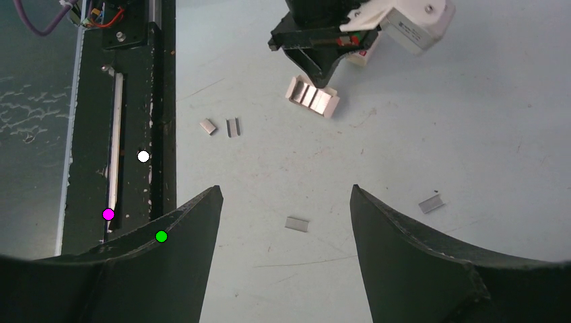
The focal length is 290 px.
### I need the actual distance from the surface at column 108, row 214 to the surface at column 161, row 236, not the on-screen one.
0.352 metres

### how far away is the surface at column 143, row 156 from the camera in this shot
0.393 metres

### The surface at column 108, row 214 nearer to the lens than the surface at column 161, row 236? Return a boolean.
False

